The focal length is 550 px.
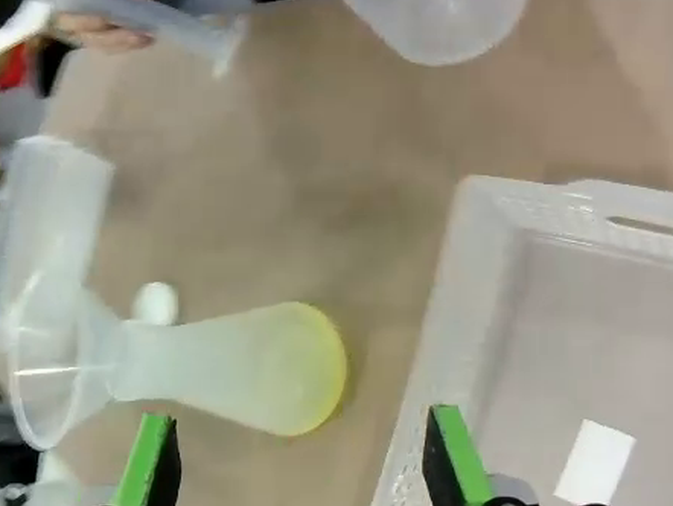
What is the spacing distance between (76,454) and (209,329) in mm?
419

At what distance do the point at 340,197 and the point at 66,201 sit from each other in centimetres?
37.9

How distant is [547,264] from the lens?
33.7 cm

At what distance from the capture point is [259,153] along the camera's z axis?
0.512m

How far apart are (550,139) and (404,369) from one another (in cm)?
18.8

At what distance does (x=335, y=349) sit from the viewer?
0.394 meters

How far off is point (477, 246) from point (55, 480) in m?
0.876

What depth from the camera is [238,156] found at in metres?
0.529

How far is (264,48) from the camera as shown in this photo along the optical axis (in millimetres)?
541

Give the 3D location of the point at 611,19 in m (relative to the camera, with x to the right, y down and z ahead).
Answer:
(0.197, -0.166, 0.333)

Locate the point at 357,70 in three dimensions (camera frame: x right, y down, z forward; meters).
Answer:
(0.020, -0.158, 0.461)

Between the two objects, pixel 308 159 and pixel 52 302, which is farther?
pixel 308 159

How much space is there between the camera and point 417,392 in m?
0.290

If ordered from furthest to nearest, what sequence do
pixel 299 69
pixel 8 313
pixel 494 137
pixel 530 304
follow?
pixel 8 313 > pixel 299 69 > pixel 494 137 > pixel 530 304

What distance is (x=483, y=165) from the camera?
376 millimetres

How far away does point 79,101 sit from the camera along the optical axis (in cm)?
79.0

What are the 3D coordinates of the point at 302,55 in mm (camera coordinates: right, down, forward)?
(-30, -190, 505)

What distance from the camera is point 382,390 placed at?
38.6 cm

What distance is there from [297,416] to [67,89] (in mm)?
745

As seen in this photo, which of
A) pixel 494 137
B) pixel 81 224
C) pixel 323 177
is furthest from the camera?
pixel 81 224

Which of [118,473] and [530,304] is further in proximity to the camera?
[118,473]

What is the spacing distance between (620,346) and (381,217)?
19.9 cm

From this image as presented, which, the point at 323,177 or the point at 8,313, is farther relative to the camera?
the point at 8,313
